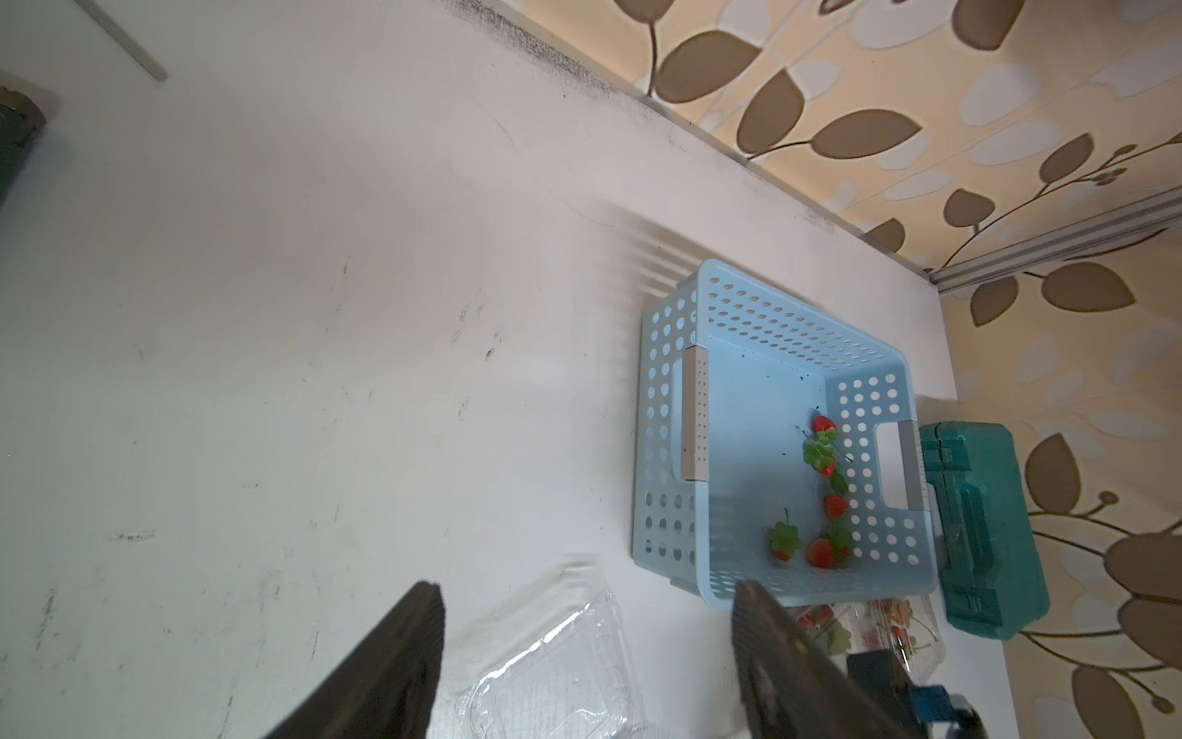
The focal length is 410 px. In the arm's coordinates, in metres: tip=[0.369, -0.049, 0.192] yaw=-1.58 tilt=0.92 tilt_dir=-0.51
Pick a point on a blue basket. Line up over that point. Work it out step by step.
Blue basket: at (748, 363)
Where the gripper would land: (426, 543)
Error right in the image ≈ 0.292 m
Error up in the image ≈ 0.147 m
Image right, in the arm's axes = (cos(yaw), sin(yaw)) = (cos(-1.58), sin(-1.58)) = (-0.009, -1.000)
Image up, in the arm's axes = (-sin(yaw), cos(yaw)) = (1.000, -0.009)
Move = error right × image right + error up × image up = 0.292 × (-0.009, -1.000) + 0.147 × (1.000, -0.009) = (0.144, -0.293) m
New position = tip + move = (0.369, -0.049) + (0.144, -0.293) = (0.513, -0.342) m
Length of the move = √(0.144² + (-0.293)²) = 0.326 m
Lined up already (within 0.02 m)? 0.326 ≥ 0.02, so no
